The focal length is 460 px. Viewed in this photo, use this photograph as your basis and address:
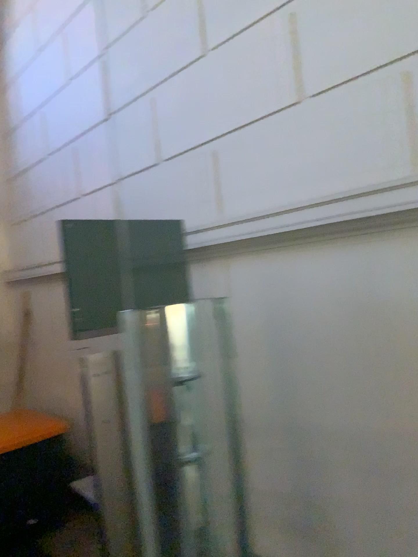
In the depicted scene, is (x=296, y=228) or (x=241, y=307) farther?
(x=241, y=307)

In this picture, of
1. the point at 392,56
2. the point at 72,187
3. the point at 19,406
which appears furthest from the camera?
the point at 19,406

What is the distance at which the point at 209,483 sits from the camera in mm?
2197

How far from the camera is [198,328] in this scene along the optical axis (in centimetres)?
216

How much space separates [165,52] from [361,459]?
2.11 meters

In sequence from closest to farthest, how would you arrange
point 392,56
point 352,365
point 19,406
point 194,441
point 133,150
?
1. point 392,56
2. point 352,365
3. point 194,441
4. point 133,150
5. point 19,406

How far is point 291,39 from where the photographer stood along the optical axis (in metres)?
1.83

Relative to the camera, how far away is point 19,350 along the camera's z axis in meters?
3.80

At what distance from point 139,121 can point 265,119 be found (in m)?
0.91

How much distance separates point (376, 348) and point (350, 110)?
847 millimetres

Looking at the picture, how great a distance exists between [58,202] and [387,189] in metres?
2.39

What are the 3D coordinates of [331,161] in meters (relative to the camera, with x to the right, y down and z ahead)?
(0.46, -0.42, 1.73)

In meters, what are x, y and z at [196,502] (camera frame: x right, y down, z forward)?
(-0.06, 1.08, 2.18)

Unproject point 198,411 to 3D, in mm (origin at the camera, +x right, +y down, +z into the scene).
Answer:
(-47, 652, 2180)

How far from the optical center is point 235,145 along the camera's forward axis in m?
2.12

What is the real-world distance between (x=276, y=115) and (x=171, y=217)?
71 cm

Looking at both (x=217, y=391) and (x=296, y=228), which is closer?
(x=296, y=228)

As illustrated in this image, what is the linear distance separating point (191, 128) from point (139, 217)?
56 centimetres

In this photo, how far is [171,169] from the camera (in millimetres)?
2359

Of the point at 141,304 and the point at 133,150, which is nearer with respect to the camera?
the point at 141,304

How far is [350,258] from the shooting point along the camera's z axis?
169 centimetres

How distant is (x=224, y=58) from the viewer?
2.11 m

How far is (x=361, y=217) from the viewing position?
1601 millimetres
